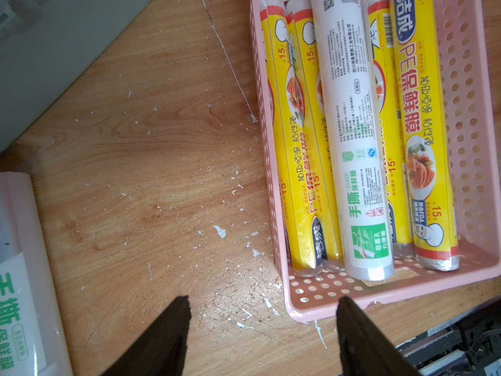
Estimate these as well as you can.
- How far is the white-and-green roll seen at <14, 291> in front of your fingers, counting only the gripper's forward direction?
A: 29mm
B: 73mm
C: 46mm
- B
- I want to know the distance between the gripper fingertips and the pink basket seen at <325, 306>.
A: 270mm
B: 141mm
- B
- Tell me the sideways offset of the white-and-green roll seen at <14, 291> relative to the end effector.
A: left 228mm
B: right 228mm
- A
